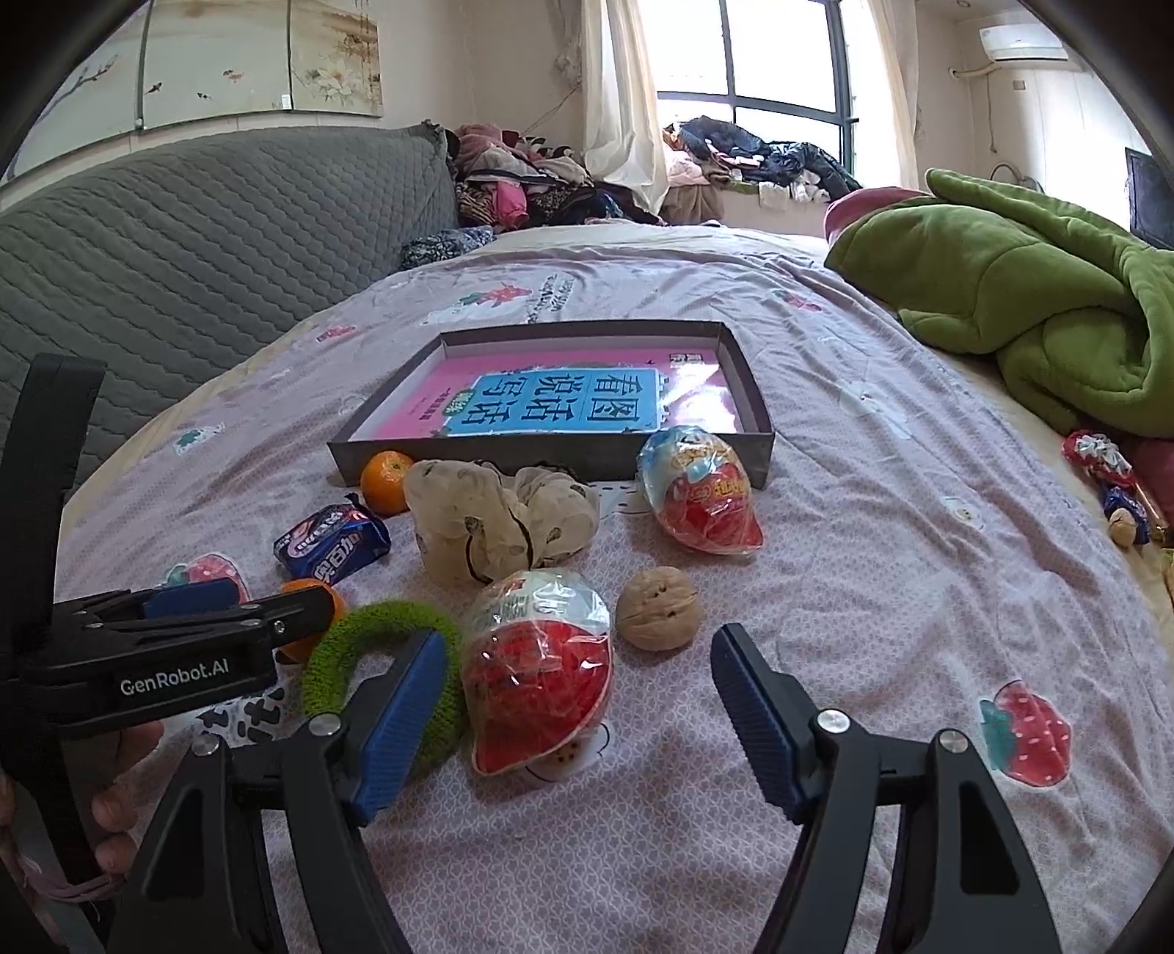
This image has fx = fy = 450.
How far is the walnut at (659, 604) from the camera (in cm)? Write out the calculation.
Physical size ≈ 3.2 cm
Edge pixels: (659, 566), (659, 652)
Apparent size = 652 − 566 = 86 px
Distance from the camera = focal length × physical size ÷ apparent size = 450 × 3.2 ÷ 86 = 16.7 cm
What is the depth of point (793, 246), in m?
1.062
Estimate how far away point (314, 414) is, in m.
0.361
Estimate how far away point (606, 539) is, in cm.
21.7
